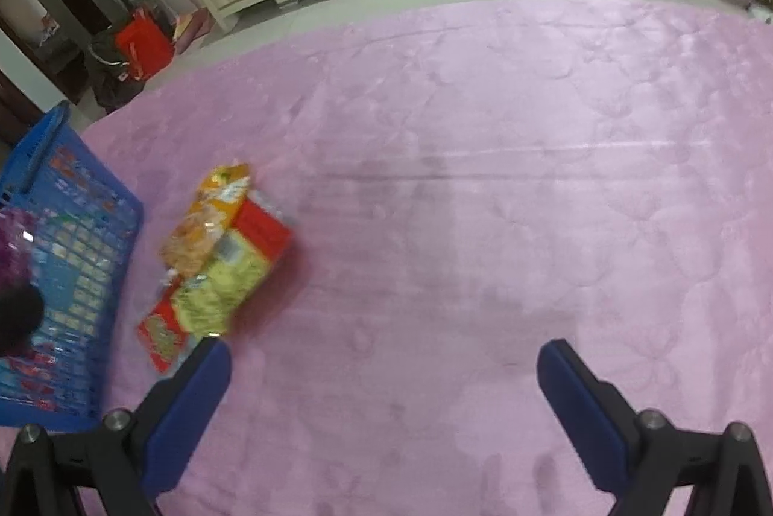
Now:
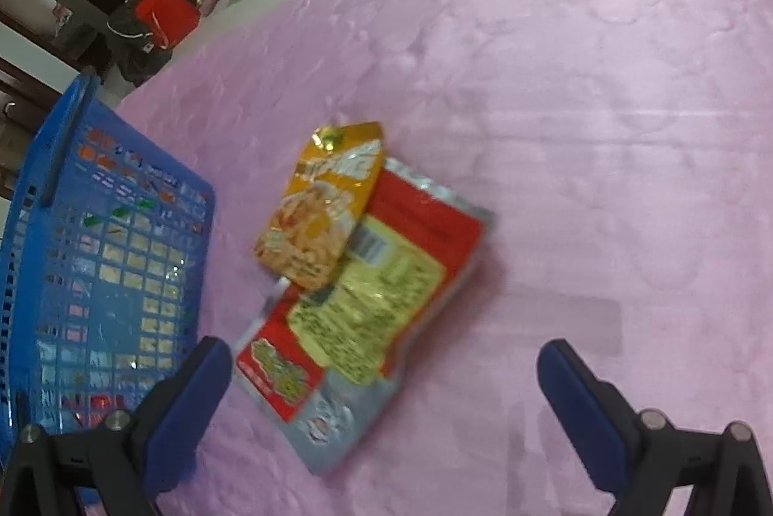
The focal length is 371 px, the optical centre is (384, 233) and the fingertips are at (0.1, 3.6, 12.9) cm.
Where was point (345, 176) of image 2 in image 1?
[223, 201]
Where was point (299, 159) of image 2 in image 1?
[201, 188]
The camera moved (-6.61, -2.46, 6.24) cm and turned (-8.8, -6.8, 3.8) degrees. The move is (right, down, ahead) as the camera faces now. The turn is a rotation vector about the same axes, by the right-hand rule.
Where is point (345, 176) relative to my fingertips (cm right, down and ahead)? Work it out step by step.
Match in image 1: (223, 201)
Lens distortion: too large to triangulate
Depth by eye ≈ 18.4 cm
Right of the camera = (x − centre x) × depth ÷ focal length = (345 − 384) × 18.4 ÷ 371 = -1.9 cm
Down from the camera = (y − centre y) × depth ÷ focal length = (176 − 233) × 18.4 ÷ 371 = -2.8 cm
From the fingertips = (right, down, depth) − fingertips = (-1.9, -2.8, 18.4) − (0.1, 3.6, 12.9) = (-2.0, -6.4, 5.5) cm
If I closed now, would that point be between the fingertips? no
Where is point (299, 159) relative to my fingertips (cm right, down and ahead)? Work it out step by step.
Match in image 1: (201, 188)
Lens distortion: too large to triangulate
Depth by eye ≈ 20.6 cm
Right of the camera ≈ -4.8 cm
Down from the camera ≈ -4.3 cm
From the fingertips = (right, down, depth) − fingertips = (-4.8, -4.3, 20.6) − (0.1, 3.6, 12.9) = (-4.9, -7.9, 7.7) cm
If I closed now, would that point be between the fingertips? no
